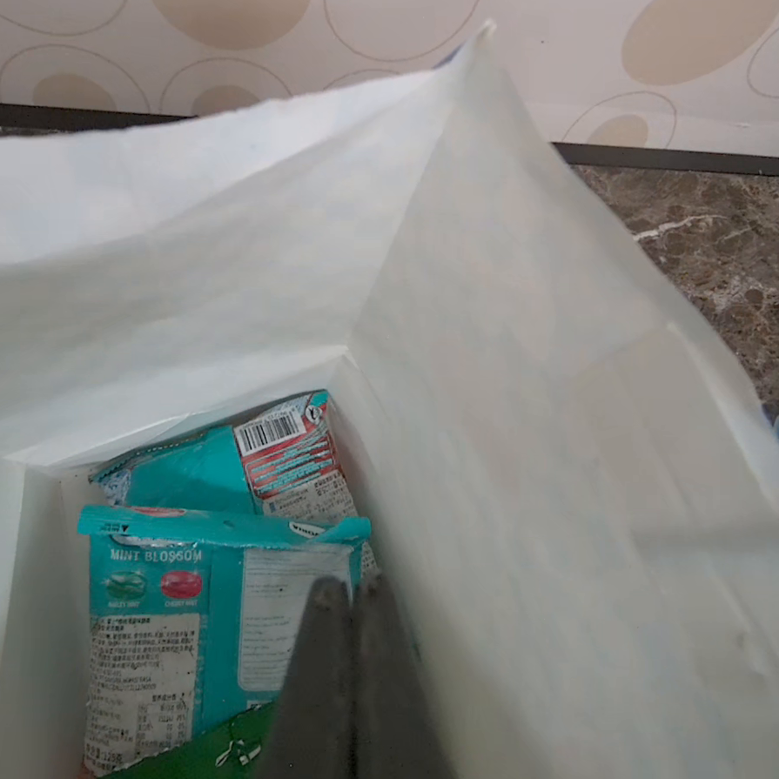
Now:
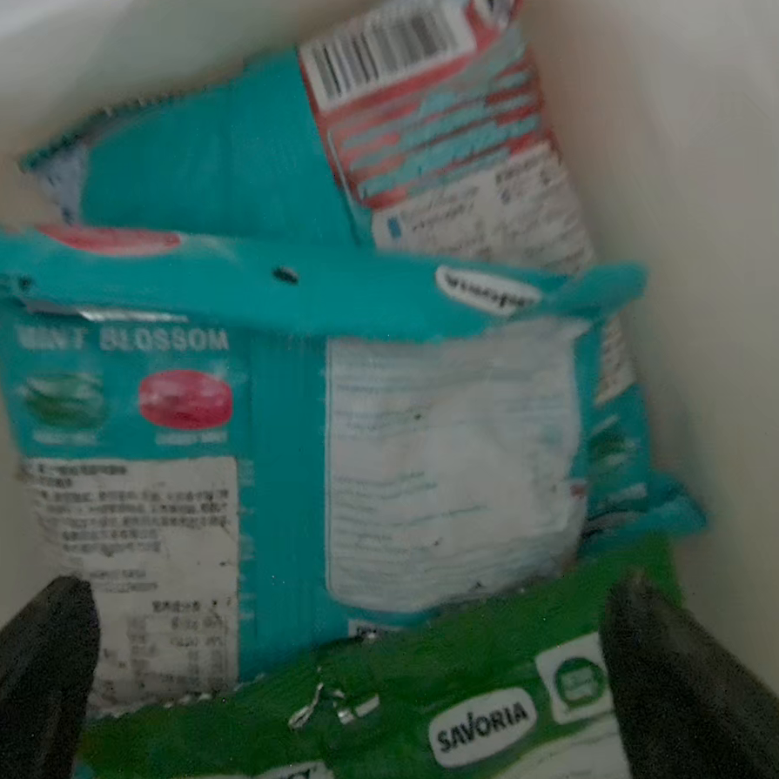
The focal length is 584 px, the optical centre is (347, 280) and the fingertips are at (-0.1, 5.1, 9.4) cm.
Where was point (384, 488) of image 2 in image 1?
[266, 621]
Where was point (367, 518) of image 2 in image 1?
[258, 638]
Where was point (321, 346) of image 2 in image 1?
[242, 554]
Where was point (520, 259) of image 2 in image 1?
[325, 520]
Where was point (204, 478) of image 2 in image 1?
[184, 624]
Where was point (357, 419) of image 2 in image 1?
[255, 588]
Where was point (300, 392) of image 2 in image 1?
[232, 577]
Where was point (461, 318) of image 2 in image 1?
[299, 541]
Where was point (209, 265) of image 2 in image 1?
[197, 520]
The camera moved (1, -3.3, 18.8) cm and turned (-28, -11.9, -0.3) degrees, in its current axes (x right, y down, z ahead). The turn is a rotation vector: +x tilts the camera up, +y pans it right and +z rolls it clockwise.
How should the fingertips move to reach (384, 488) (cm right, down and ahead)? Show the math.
Match in image 1: (266, 621)
Lens distortion: small, but non-square pixels can throw off triangulation
Depth ≈ 11.6 cm
Right of the camera ≈ 0.7 cm
Down from the camera ≈ 3.9 cm
From the fingertips = (right, down, depth) - fingertips = (0.7, 3.9, 11.6) - (-0.1, 5.1, 9.4) = (0.8, -1.2, 2.2) cm
Would the fingertips close on that exact spot? no
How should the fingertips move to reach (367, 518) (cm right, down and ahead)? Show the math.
Match in image 1: (258, 638)
Lens distortion: small, but non-square pixels can throw off triangulation
Depth ≈ 11.7 cm
Right of the camera ≈ 0.4 cm
Down from the camera ≈ 4.5 cm
From the fingertips = (right, down, depth) - fingertips = (0.4, 4.5, 11.7) - (-0.1, 5.1, 9.4) = (0.5, -0.6, 2.3) cm
Would the fingertips close on that exact spot? no
